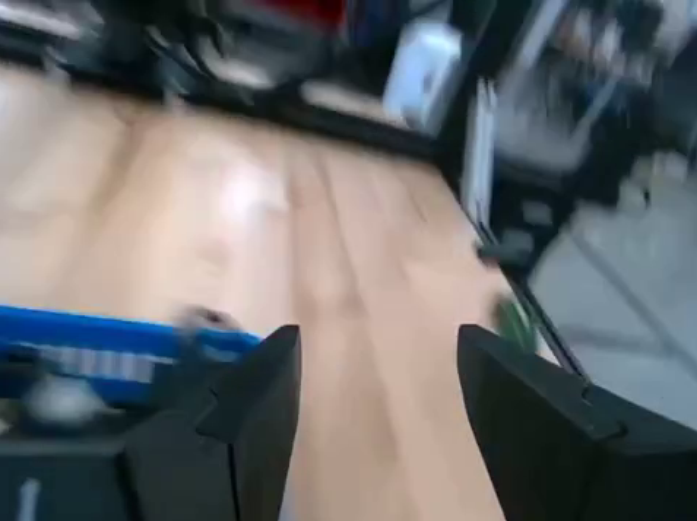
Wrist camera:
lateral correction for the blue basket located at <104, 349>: Left.
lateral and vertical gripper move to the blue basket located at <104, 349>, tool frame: Left by 9.8 centimetres, then down by 3.4 centimetres.
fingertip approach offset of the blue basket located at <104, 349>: 5.8 centimetres.
